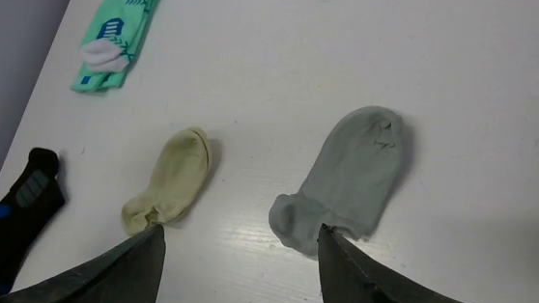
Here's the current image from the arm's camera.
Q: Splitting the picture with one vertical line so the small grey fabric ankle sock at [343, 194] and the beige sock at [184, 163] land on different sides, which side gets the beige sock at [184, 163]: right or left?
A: left
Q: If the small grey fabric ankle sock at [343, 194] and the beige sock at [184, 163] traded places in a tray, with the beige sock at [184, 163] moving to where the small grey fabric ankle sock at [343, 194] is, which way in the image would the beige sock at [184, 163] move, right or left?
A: right
